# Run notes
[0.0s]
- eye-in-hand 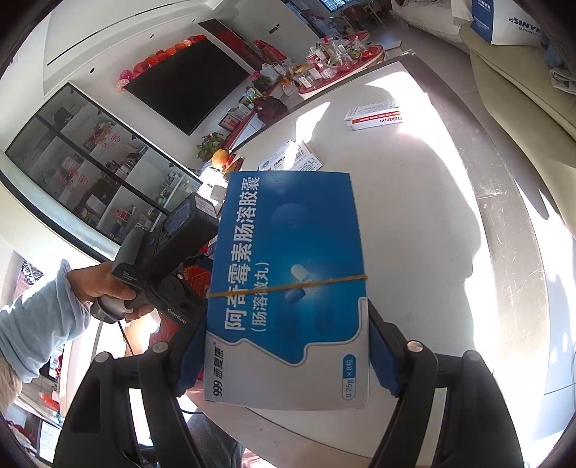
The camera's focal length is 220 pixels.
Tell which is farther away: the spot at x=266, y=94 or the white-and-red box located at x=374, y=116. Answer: The spot at x=266, y=94
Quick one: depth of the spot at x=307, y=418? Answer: Roughly 0.146 metres
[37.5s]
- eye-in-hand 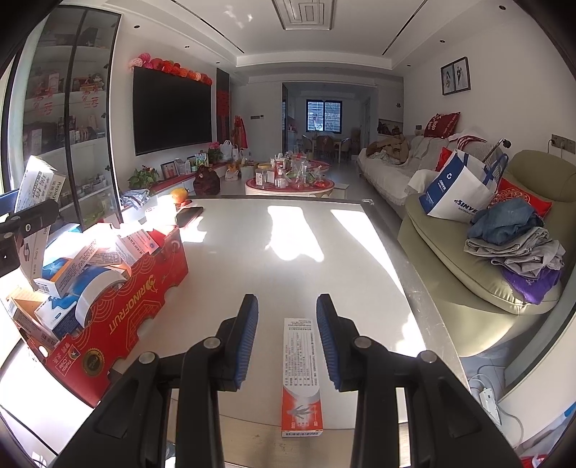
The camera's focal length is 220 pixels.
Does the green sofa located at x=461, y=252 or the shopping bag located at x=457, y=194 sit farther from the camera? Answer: The shopping bag
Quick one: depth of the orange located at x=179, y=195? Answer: Roughly 0.682 metres
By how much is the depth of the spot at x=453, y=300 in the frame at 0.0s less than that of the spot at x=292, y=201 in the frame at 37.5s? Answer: 0.607 metres
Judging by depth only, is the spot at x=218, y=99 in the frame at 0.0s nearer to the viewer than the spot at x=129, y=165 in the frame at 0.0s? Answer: No
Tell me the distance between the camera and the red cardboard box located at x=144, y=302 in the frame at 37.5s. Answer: Roughly 0.239 metres
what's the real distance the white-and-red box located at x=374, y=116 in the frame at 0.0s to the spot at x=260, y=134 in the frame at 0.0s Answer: Roughly 0.475 metres
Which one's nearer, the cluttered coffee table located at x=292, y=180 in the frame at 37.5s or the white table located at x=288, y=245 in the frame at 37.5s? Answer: The white table
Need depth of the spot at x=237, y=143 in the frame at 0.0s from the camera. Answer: Roughly 2.365 metres
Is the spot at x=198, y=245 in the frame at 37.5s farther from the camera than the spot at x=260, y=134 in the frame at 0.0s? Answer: No
